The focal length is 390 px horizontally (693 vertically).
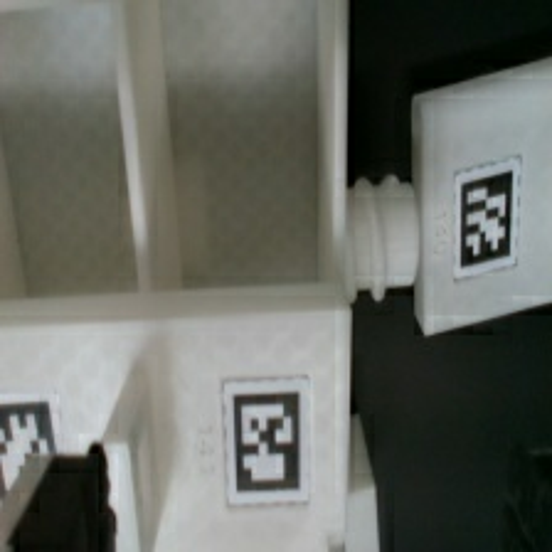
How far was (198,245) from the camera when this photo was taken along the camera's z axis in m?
0.164

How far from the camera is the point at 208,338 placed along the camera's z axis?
0.112 m

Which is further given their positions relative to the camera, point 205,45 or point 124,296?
point 205,45

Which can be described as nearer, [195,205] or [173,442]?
[173,442]

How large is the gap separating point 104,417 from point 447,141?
130 mm

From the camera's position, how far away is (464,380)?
18.2 centimetres

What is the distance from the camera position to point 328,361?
4.45 inches

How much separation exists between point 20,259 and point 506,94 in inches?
7.69

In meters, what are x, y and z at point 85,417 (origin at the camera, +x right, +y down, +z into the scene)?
(-0.058, 0.025, 0.117)

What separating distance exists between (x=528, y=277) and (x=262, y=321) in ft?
0.381

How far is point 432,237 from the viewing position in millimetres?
154

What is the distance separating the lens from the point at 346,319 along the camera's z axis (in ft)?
0.361

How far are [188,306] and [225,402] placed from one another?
1.9cm

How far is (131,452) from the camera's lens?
0.101 m

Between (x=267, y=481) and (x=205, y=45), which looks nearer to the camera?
(x=267, y=481)

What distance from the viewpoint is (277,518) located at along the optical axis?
0.124m

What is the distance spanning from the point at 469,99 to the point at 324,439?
0.090m

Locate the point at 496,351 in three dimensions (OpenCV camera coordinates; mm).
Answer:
(99, 21, 179)

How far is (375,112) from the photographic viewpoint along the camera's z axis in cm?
15.6

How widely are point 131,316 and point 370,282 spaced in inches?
2.93

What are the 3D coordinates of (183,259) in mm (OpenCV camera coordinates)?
(-41, -3, 165)
